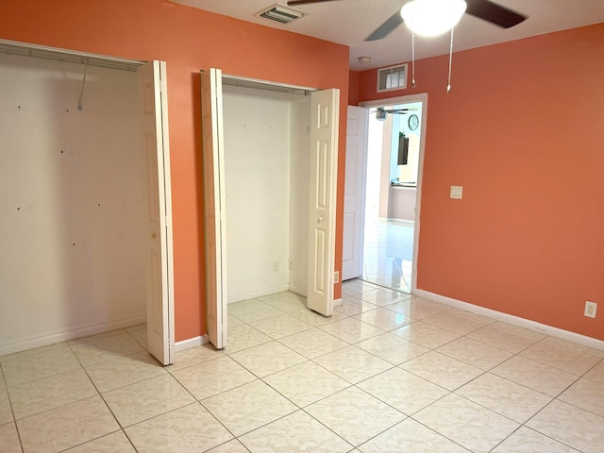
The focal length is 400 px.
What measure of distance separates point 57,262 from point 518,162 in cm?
400

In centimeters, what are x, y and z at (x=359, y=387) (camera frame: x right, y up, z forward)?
(38, -106, 264)

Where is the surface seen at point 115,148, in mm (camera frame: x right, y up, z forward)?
(-1541, 644, 3309)

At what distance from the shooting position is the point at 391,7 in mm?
2793

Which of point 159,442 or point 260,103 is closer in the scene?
point 159,442

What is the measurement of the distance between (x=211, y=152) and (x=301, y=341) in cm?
168

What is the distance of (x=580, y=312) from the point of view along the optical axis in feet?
10.9

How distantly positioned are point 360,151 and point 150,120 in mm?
2809

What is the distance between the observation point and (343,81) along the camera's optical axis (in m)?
3.84

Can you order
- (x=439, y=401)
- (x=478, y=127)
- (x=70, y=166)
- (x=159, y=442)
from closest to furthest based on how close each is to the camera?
(x=159, y=442)
(x=439, y=401)
(x=70, y=166)
(x=478, y=127)

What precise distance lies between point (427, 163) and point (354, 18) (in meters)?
1.82

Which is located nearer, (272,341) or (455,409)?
(455,409)

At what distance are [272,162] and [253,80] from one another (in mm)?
1166

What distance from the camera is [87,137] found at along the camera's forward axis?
10.4 ft

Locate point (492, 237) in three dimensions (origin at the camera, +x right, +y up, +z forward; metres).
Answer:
(1.82, -0.10, 3.82)

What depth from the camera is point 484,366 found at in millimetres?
2947

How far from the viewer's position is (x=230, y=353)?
3082 mm

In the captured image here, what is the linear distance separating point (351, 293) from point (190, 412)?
2.58 metres

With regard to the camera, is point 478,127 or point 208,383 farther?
point 478,127

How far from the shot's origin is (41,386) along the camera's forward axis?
8.41 ft

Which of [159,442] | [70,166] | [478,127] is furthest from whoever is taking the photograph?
[478,127]

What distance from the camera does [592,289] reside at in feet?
10.7

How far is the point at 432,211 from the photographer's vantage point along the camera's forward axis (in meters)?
4.30
